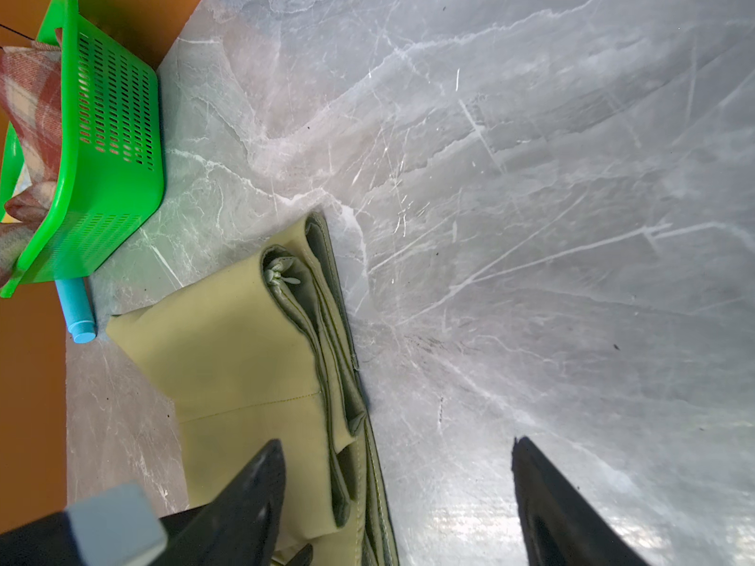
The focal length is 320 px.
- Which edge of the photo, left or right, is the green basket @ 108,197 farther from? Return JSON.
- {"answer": "right"}
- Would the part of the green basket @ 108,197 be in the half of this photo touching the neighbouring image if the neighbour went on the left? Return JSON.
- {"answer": "yes"}
